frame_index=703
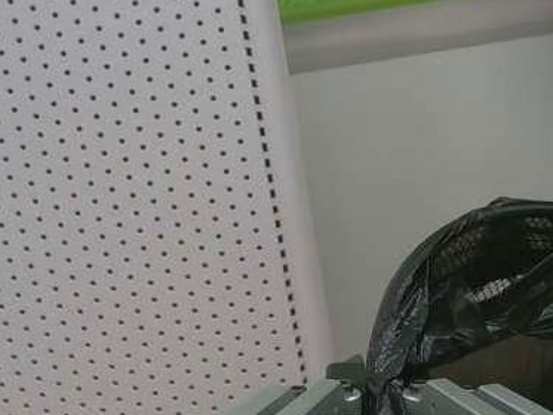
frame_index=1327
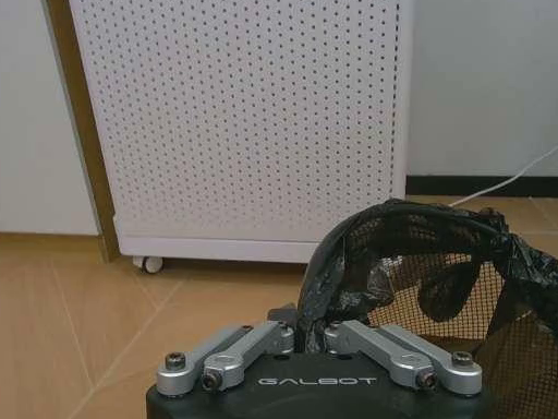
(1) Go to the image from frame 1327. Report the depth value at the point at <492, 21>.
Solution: 105.2 cm
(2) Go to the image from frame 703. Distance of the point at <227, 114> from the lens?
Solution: 52.6 cm
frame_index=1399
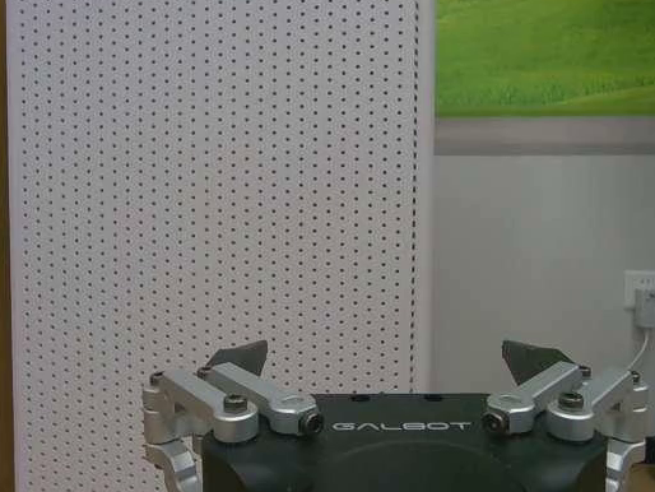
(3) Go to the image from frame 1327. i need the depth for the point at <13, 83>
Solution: 82.7 cm
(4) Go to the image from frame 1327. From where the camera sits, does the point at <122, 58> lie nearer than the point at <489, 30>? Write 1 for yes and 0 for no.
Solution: 1
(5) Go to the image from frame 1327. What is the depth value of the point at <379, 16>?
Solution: 62.3 cm
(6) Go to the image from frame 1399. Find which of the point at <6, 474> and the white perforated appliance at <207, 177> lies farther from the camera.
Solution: the point at <6, 474>
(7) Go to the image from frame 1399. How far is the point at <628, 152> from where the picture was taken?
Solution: 105.5 cm
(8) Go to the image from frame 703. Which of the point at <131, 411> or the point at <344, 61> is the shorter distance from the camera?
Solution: the point at <131, 411>
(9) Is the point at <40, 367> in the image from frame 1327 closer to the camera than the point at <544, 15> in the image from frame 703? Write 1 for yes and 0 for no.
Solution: 1
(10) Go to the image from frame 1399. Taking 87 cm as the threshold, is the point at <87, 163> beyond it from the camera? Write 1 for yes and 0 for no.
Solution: 0
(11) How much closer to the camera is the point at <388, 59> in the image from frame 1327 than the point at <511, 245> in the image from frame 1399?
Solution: 46.4 cm
